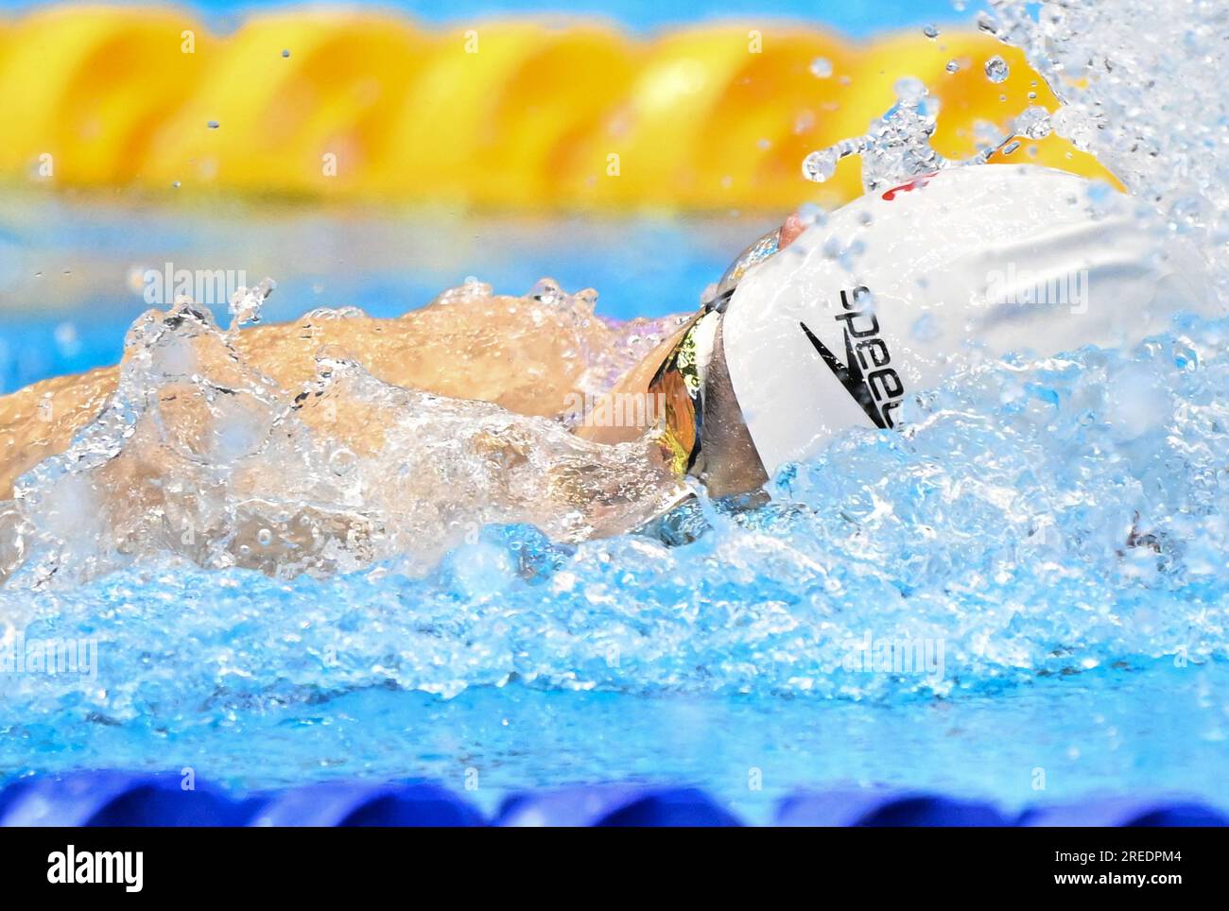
What's the biggest dimension of the white swim cap?
A: 0.095 meters
B: 0.207 meters
Answer: B
